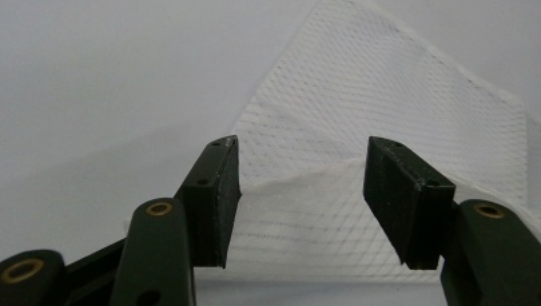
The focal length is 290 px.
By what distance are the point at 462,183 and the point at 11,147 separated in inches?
10.20

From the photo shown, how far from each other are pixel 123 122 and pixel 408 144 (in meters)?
0.180

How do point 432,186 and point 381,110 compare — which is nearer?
point 432,186

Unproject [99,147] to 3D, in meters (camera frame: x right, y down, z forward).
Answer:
(-0.082, -0.003, 0.140)

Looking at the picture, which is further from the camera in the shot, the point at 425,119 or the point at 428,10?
the point at 428,10

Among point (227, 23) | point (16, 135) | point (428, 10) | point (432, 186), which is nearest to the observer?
point (432, 186)

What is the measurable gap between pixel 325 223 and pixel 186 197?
96 millimetres

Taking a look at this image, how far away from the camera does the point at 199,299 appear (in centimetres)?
12.3

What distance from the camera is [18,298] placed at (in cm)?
5.0

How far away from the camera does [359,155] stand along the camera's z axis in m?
0.180

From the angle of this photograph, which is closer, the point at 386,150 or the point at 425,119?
the point at 386,150

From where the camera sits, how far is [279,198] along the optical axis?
14.8cm

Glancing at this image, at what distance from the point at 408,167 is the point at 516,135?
0.799 ft

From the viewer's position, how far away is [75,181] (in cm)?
13.1

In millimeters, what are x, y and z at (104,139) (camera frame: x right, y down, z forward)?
(-81, -7, 142)

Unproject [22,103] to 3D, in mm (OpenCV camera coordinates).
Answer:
(-117, -23, 137)

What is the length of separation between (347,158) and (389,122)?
5.2cm

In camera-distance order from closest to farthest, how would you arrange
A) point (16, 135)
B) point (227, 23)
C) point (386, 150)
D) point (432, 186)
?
point (432, 186), point (386, 150), point (16, 135), point (227, 23)

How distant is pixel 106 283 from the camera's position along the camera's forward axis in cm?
6.4

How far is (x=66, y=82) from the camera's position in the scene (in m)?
0.148

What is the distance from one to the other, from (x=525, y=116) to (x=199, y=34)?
0.970ft

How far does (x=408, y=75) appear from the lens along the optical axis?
0.769 feet

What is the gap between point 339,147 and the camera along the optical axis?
18.0 cm
